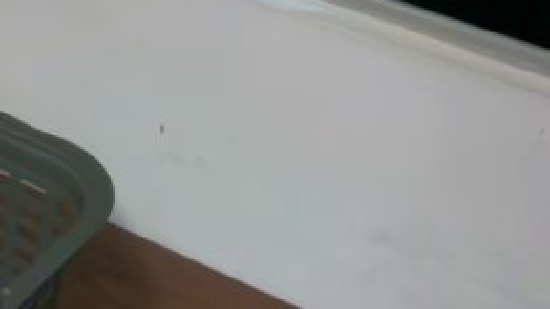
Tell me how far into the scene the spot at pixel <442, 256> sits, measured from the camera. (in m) Approximately 0.707 m
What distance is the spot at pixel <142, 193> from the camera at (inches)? Approximately 30.7 in
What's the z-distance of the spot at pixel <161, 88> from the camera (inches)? Approximately 27.6 in
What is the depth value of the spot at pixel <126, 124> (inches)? Approximately 28.9 in
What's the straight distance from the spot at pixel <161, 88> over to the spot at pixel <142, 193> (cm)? Approximately 15.3 cm
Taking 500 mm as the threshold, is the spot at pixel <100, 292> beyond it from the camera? Yes
